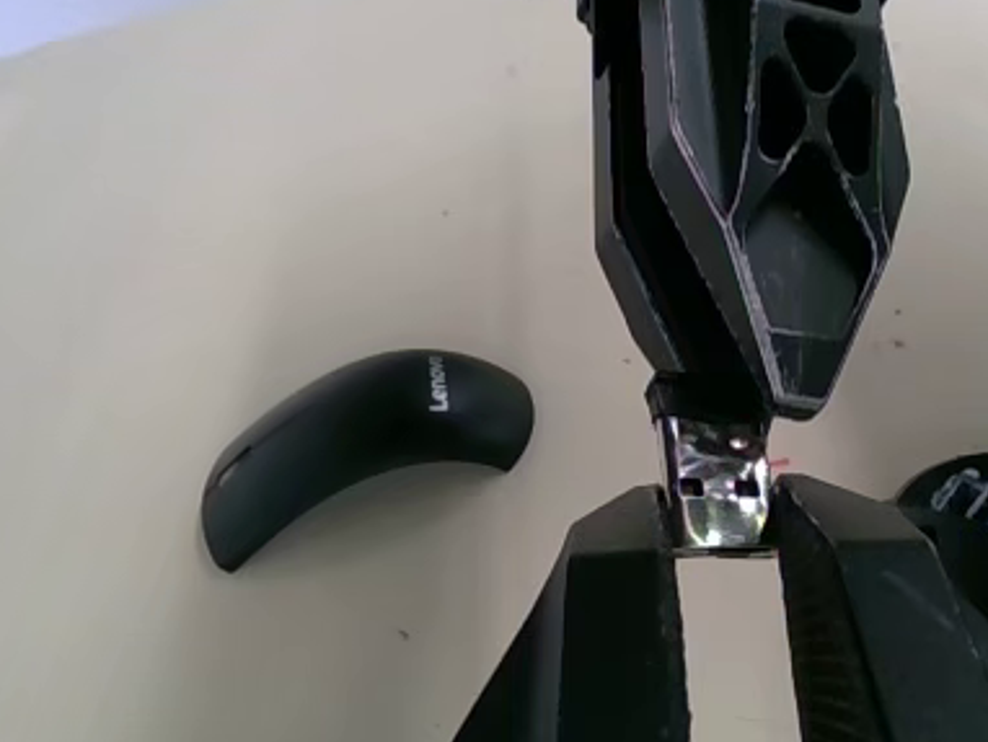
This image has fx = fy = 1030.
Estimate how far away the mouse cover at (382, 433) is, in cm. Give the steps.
Actual span ≈ 10.8 cm
Opposite edges: (203, 499), (521, 383)
Span in the image = sqrt((521 - 203)^2 + (499 - 383)^2) = 338 px
Depth = focal length * actual span / span in the image = 1030 * 10.8 / 338 = 32.9 cm
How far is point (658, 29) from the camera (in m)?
0.109
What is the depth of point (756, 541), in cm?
9.7
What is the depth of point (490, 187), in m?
0.423
